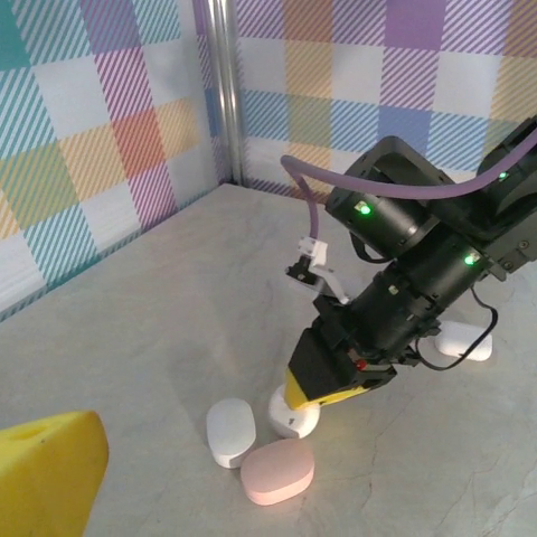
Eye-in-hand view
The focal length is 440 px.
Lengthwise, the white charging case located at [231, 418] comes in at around 59 mm.
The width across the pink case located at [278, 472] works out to 57 mm.
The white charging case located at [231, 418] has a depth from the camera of 380 mm.
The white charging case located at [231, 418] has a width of 40 mm.
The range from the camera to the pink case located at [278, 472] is 341 mm.
